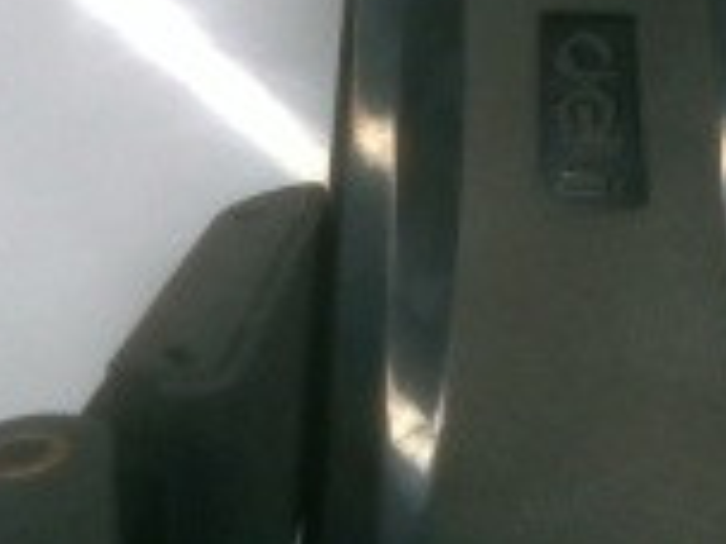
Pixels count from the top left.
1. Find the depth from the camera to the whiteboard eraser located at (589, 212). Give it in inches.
3.3
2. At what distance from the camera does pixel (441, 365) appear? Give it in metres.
0.080
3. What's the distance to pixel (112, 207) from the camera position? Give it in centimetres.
13.1
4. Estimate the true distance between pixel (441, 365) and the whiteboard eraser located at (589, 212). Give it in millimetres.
17
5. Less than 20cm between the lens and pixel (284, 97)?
Yep.
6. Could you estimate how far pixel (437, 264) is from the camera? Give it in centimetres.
8.3
